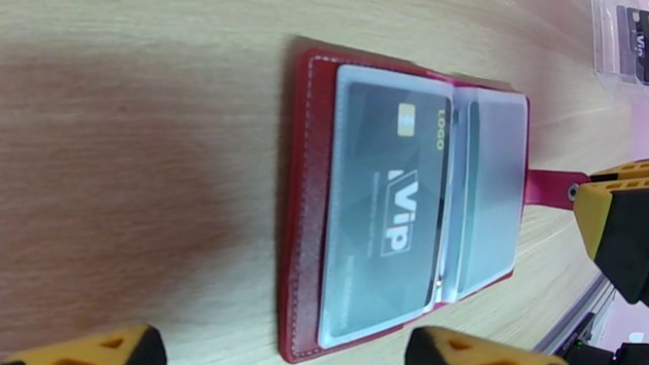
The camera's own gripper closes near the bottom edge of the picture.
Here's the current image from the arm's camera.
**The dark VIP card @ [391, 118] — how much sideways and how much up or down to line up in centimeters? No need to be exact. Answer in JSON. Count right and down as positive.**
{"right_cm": 4, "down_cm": -3}

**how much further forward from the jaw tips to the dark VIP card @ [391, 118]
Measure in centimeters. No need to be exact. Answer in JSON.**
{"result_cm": 6}

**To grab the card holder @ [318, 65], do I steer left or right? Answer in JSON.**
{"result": "right"}

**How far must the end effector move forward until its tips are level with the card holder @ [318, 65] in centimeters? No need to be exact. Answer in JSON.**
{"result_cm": 6}

